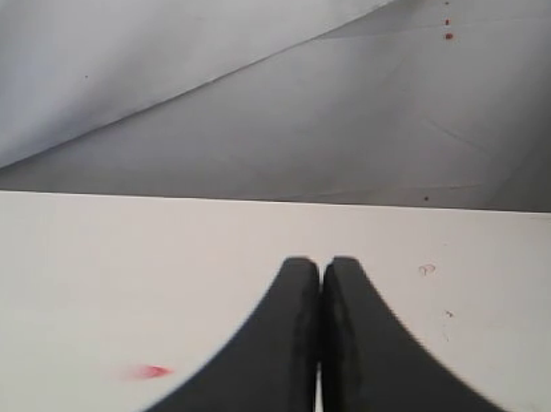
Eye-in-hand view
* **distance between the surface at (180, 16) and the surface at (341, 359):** 88.7 centimetres.
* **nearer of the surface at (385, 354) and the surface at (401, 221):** The surface at (385, 354).
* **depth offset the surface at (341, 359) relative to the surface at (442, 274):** -49.1 centimetres.
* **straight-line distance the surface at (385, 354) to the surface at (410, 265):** 52.2 centimetres.
